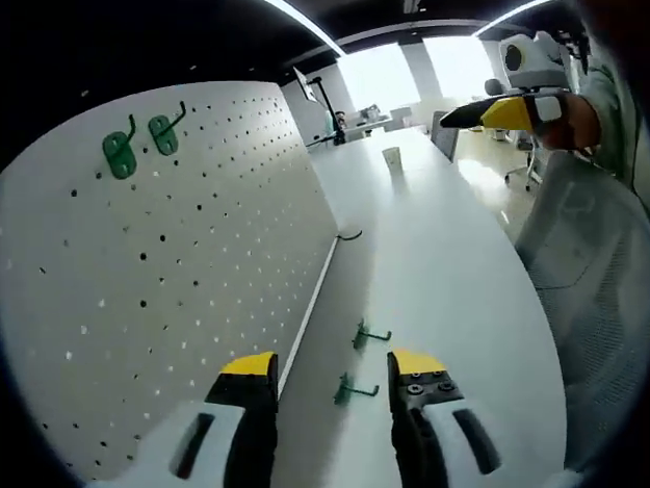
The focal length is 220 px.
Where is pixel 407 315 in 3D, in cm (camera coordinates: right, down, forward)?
(11.0, 9.5, 26.8)

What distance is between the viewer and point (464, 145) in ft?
10.546

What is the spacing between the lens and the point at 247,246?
24.1cm

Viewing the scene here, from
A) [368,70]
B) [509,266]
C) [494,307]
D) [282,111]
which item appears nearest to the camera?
[494,307]

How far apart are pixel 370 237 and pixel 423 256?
0.134 m

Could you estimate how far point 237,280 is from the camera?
0.219 meters

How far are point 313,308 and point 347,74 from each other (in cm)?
584.6

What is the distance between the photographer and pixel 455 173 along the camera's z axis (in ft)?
1.857

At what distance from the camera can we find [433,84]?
12.296ft

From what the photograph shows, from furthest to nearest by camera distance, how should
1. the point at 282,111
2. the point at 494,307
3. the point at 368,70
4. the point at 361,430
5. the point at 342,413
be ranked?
the point at 368,70
the point at 282,111
the point at 494,307
the point at 342,413
the point at 361,430

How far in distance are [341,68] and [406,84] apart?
5.368ft

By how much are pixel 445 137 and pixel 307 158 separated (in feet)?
2.391

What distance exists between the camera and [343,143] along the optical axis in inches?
79.98

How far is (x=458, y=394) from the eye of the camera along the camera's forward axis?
5.8cm

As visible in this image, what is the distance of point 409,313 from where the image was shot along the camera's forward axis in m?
0.271

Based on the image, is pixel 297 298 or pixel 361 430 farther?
pixel 297 298

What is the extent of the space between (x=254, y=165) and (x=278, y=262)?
0.134 metres

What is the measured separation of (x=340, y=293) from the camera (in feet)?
1.157

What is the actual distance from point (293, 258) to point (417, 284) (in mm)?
191

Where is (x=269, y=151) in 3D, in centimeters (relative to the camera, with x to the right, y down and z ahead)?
(-8.3, -14.0, 30.4)

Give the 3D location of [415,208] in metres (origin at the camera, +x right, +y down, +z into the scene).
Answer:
(0.213, -0.085, 0.484)

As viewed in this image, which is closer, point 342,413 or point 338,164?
point 342,413
